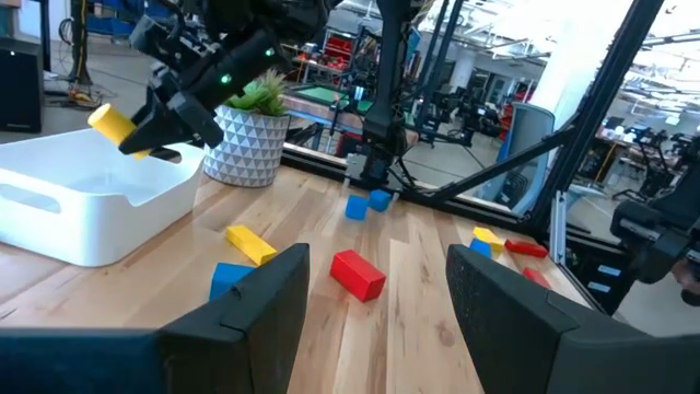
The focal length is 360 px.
Could the gripper sweep through the whole right half of the photo and hit the small blue block located at (x=230, y=273)?
no
Does the small blue block located at (x=230, y=273) sit sideways between the red block located at (x=361, y=278) and the image's left edge?
yes
